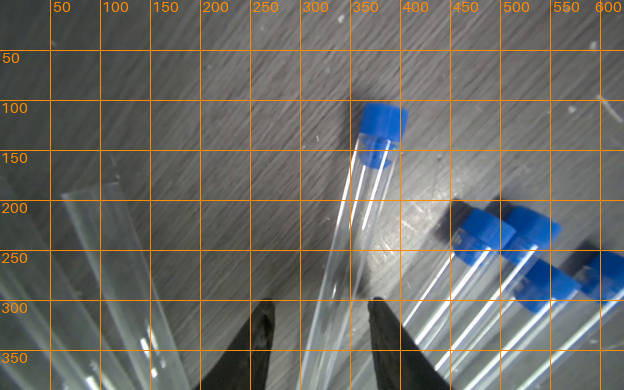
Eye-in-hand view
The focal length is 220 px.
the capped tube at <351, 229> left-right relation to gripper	right
